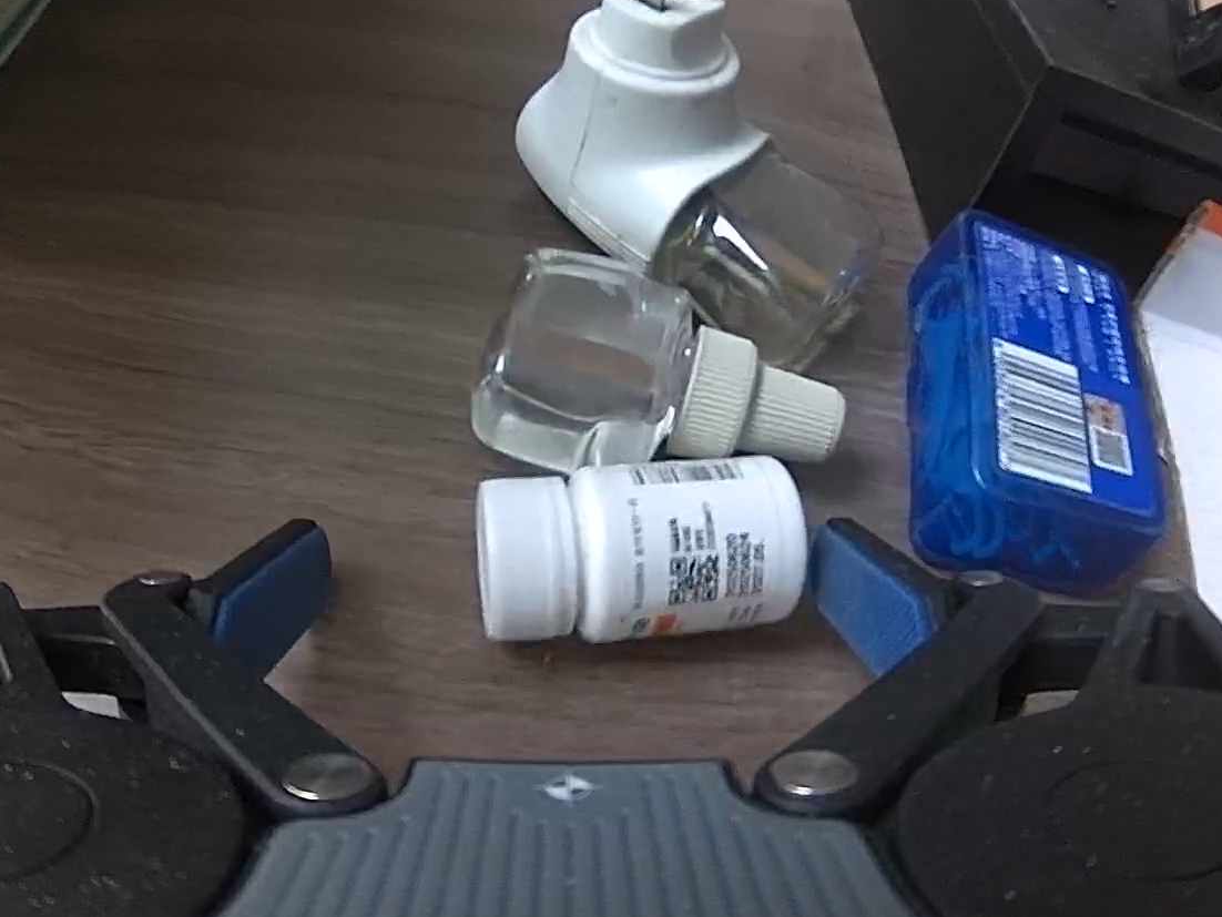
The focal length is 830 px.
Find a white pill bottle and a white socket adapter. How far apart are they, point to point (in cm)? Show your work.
White pill bottle: pixel (665, 547), depth ≈ 13.7 cm
White socket adapter: pixel (634, 122), depth ≈ 18.3 cm
Offset across the image ≈ 8.5 cm
Depth offset = 18.3 - 13.7 = 4.6 cm
Straight-line distance = √(offset across the image² + depth offset²) = √(8.5² + 4.6²) = 9.7 cm
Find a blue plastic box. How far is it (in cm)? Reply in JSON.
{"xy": [1035, 472], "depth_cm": 15.4}
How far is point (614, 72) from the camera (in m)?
0.179
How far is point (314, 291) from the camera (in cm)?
20.1
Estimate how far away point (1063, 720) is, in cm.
6.0
